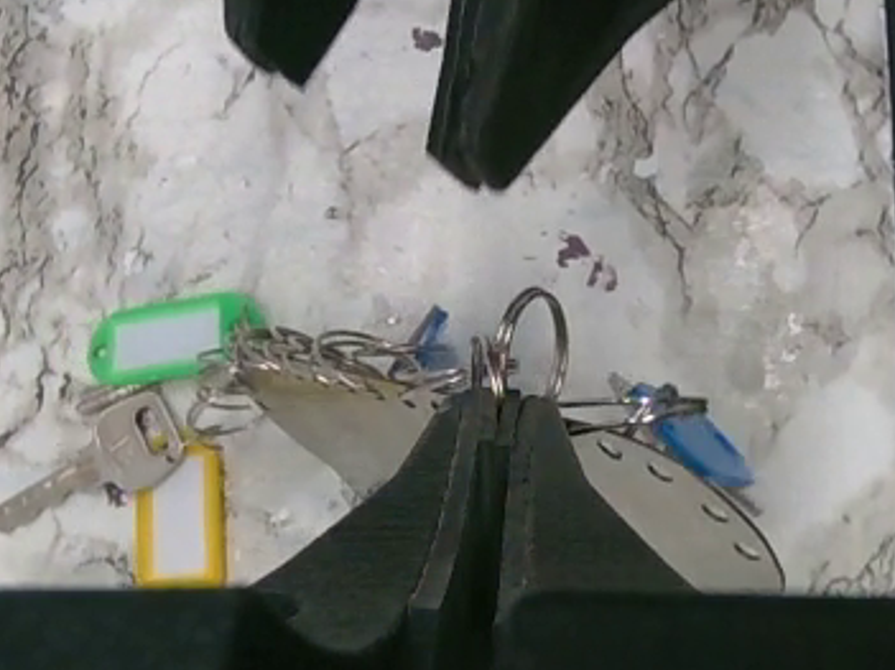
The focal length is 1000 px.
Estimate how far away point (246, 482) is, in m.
0.261
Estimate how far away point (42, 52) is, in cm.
29.5
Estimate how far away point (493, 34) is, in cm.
11.7
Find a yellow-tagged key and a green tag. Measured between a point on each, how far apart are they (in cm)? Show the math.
Yellow-tagged key: at (179, 543), depth ≈ 25.5 cm
Green tag: at (146, 345), depth ≈ 26.2 cm
Gap in the image plane ≈ 5.2 cm
Depth gap = 26.2 - 25.5 = 0.7 cm
Straight-line distance = √(gap in the image plane² + depth gap²) = √(5.2² + 0.7²) = 5.2 cm
